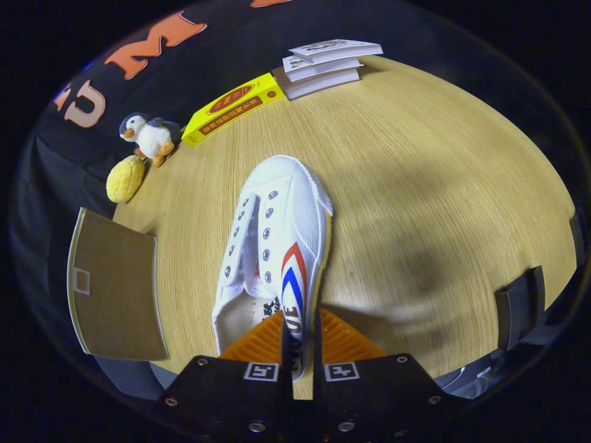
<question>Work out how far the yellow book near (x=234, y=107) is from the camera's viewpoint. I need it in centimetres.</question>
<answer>~36.4 cm</answer>
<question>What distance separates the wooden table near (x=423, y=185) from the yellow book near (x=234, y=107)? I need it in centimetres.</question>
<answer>~41.0 cm</answer>
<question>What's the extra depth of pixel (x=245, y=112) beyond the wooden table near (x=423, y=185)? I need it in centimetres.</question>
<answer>~21.9 cm</answer>
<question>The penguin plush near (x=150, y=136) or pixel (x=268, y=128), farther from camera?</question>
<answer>the penguin plush near (x=150, y=136)</answer>
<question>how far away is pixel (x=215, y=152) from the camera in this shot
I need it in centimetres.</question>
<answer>~35.4 cm</answer>
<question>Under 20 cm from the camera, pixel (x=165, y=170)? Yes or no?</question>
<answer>no</answer>
